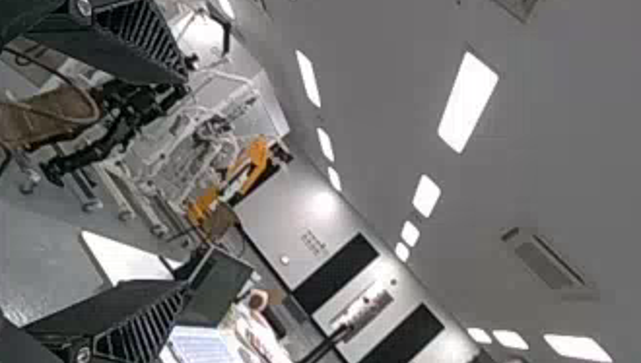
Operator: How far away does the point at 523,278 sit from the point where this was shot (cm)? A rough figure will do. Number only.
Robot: 461
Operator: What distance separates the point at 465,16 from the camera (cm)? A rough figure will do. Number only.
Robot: 258
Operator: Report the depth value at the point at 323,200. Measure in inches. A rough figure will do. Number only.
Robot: 322
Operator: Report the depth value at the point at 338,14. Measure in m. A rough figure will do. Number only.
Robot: 4.06
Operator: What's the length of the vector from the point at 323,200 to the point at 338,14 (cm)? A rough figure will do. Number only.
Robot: 458
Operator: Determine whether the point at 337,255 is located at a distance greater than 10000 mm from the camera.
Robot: no
